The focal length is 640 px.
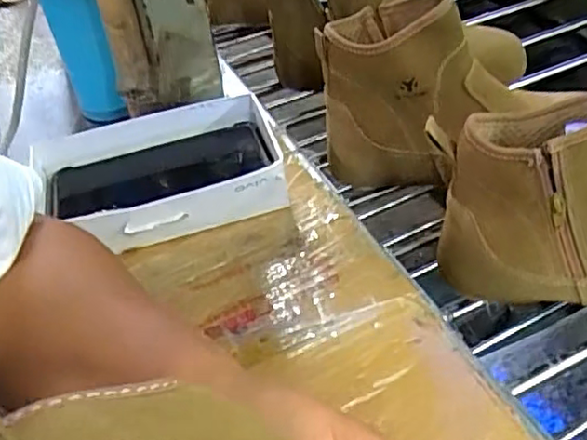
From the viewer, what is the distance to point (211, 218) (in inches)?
19.47

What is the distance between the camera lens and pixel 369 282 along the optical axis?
1.489 feet

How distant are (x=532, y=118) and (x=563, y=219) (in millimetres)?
68

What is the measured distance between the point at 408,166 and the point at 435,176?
0.03 m

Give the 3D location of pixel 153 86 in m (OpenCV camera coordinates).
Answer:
(-0.115, -0.109, 0.528)

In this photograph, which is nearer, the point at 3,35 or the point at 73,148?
the point at 73,148

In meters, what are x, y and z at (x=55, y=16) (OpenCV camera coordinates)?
(-0.206, -0.177, 0.559)

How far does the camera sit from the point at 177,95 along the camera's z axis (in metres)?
0.53

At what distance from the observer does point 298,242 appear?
48.7 cm

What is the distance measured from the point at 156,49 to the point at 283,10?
0.14 meters

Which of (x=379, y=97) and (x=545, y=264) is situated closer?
(x=545, y=264)

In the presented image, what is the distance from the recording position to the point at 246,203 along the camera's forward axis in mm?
495

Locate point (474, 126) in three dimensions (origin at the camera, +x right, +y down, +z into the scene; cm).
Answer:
(11.9, -6.2, 41.6)

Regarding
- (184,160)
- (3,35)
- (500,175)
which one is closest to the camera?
(500,175)

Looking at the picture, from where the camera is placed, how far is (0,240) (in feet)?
1.01

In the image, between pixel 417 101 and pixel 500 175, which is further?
pixel 417 101

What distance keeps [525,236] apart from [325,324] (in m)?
0.14

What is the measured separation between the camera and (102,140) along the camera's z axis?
52.7 cm

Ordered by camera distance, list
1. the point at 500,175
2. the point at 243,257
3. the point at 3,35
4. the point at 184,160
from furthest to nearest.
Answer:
the point at 3,35, the point at 184,160, the point at 243,257, the point at 500,175

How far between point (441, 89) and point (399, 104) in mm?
35

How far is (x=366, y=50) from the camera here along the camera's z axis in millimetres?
494

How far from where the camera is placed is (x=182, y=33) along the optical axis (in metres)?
0.51

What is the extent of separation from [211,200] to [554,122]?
0.25 meters
